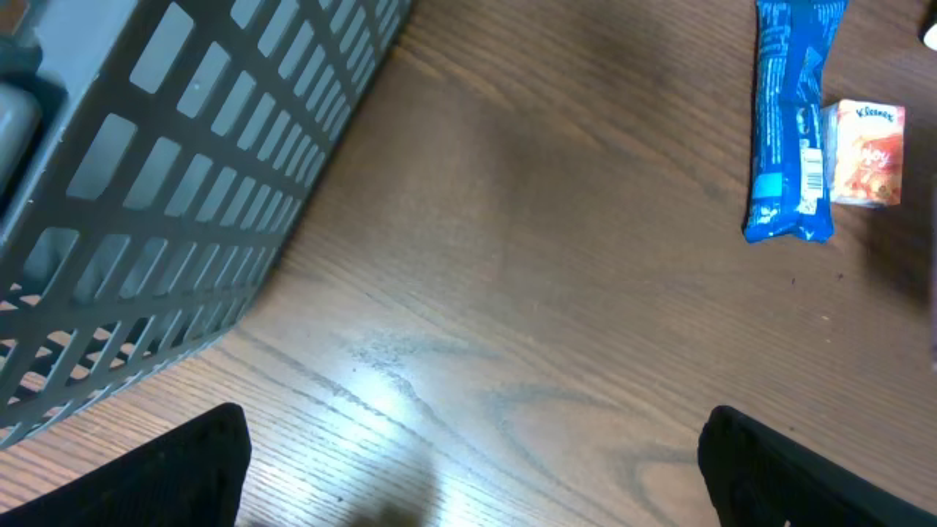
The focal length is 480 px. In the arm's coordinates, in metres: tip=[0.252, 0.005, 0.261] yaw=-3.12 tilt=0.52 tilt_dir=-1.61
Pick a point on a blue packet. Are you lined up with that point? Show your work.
Blue packet: pixel (798, 22)
Where the gripper would land: (458, 331)
Error right in the picture ≈ 0.256 m
Error up in the picture ≈ 0.237 m
Picture right, in the arm's axes = (cos(yaw), sin(yaw)) = (cos(-3.12), sin(-3.12)) = (-1.000, -0.022)
Picture up, in the arm's axes = (-sin(yaw), cos(yaw)) = (0.022, -1.000)
Move = error right × picture right + error up × picture up = 0.256 × (-1.000, -0.022) + 0.237 × (0.022, -1.000) = (-0.251, -0.243) m
New position = tip + move = (0.252, 0.005) + (-0.251, -0.243) = (0.001, -0.238) m
Distance to move = √((-0.251)² + (-0.243)²) = 0.349 m
Lined up (within 0.02 m)? 0.349 ≥ 0.02, so no
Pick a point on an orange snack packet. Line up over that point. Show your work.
Orange snack packet: pixel (864, 123)
Where the gripper would land: (458, 331)
Error right in the picture ≈ 0.301 m
Error up in the picture ≈ 0.159 m
Picture right, in the arm's axes = (cos(yaw), sin(yaw)) = (cos(-3.12), sin(-3.12)) = (-1.000, -0.022)
Picture up, in the arm's axes = (-sin(yaw), cos(yaw)) = (0.022, -1.000)
Move = error right × picture right + error up × picture up = 0.301 × (-1.000, -0.022) + 0.159 × (0.022, -1.000) = (-0.298, -0.166) m
New position = tip + move = (0.252, 0.005) + (-0.298, -0.166) = (-0.046, -0.161) m
Distance to move = √((-0.298)² + (-0.166)²) = 0.341 m
Lined up before moving (within 0.02 m)? 0.341 ≥ 0.02, so no
